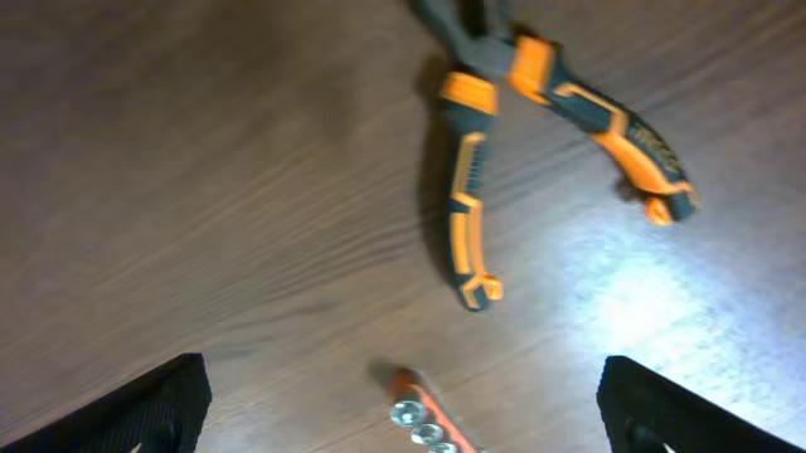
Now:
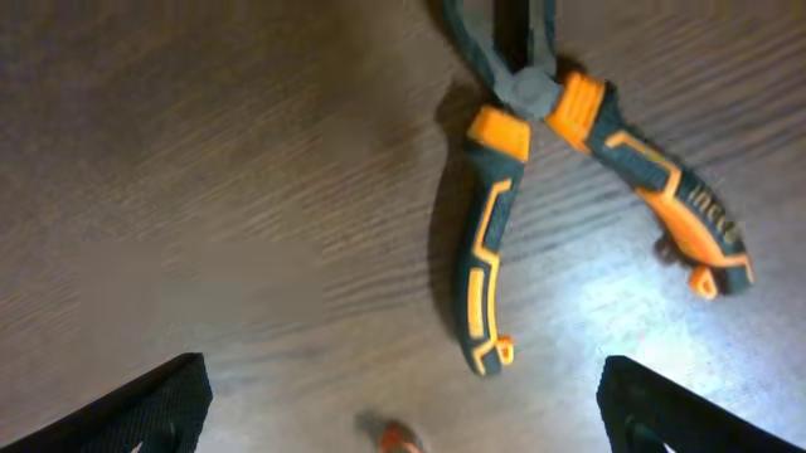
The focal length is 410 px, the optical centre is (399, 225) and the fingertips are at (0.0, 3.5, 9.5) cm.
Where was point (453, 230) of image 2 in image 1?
[438, 184]
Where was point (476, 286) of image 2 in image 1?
[458, 228]
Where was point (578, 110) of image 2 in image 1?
[532, 67]
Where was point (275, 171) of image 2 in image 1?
[279, 145]
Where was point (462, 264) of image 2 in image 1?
[446, 211]
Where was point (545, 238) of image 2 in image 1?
[520, 187]
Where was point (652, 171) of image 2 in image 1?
[599, 114]
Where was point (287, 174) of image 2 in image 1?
[291, 147]
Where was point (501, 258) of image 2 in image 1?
[483, 207]
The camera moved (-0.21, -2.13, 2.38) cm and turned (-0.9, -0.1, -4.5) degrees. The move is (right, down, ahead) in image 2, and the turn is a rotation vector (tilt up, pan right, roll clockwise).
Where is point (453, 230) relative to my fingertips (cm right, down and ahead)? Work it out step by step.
In image 1: (438, 184)
Lens distortion: small
With the camera's turn undone = (438, 184) rotated by (0.9, 0.1, 4.5) degrees = (442, 181)
Shift in y = 181 − 230 = -49 px
Pixels from centre = 181 − 225 = -44 px
Depth = (focal length × move down − pixels from centre × move ahead) ÷ shift = (410 × (-2.13) − (-44) × 2.38) ÷ (-49) = (-873.3 − (-104.72)) ÷ (-49) = -768.58 ÷ (-49) = 15.7 cm
Right of the camera = (x − centre x) × depth ÷ focal length = (453 − 399) × 15.7 ÷ 410 = 2.1 cm
Down from the camera = (y − centre y) × depth ÷ focal length = (230 − 225) × 15.7 ÷ 410 = 0.2 cm
Offset = (right, down, depth) − fingertips = (2.1, 0.2, 15.7) − (0.0, 3.5, 9.5) = (2.1, -3.3, 6.2) cm
Between the fingers? no
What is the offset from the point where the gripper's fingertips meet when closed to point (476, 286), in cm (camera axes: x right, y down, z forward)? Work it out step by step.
In image 1: (458, 228)
Lens distortion: small
With the camera's turn undone = (458, 228) rotated by (0.9, 0.1, 4.5) degrees = (459, 226)
Shift in y = 226 − 286 = -60 px
Pixels from centre = 226 − 225 = 1 px
Depth = (focal length × move down − pixels from centre × move ahead) ÷ shift = (410 × (-2.13) − 1 × 2.38) ÷ (-60) = (-873.3 − 2.38) ÷ (-60) = -875.68 ÷ (-60) = 14.6 cm
Right of the camera = (x − centre x) × depth ÷ focal length = (476 − 399) × 14.6 ÷ 410 = 2.7 cm
Down from the camera = (y − centre y) × depth ÷ focal length = (286 − 225) × 14.6 ÷ 410 = 2.2 cm
Offset = (right, down, depth) − fingertips = (2.7, 2.2, 14.6) − (0.0, 3.5, 9.5) = (2.7, -1.3, 5.1) cm
Between the fingers? no
